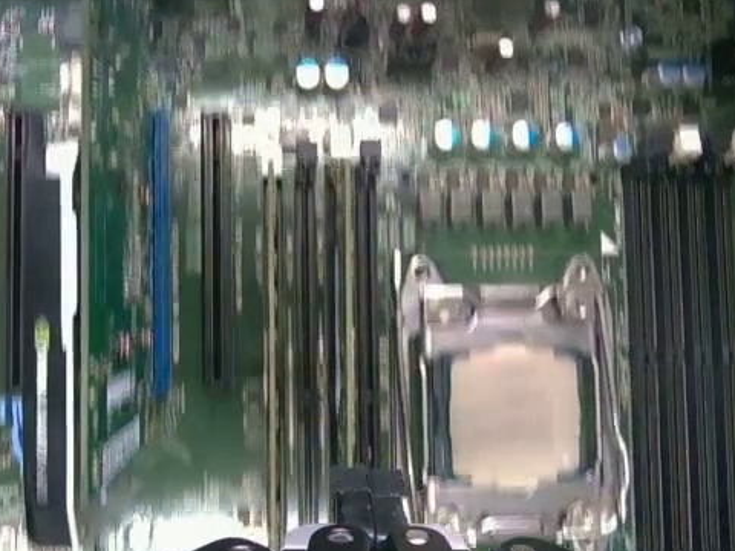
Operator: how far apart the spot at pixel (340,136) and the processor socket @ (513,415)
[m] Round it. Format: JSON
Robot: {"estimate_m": 0.11}
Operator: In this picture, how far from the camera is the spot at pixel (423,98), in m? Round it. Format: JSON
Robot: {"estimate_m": 0.21}
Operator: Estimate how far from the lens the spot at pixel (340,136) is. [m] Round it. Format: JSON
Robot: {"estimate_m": 0.20}
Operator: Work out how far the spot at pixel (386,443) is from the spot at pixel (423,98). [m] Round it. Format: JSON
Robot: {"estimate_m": 0.12}
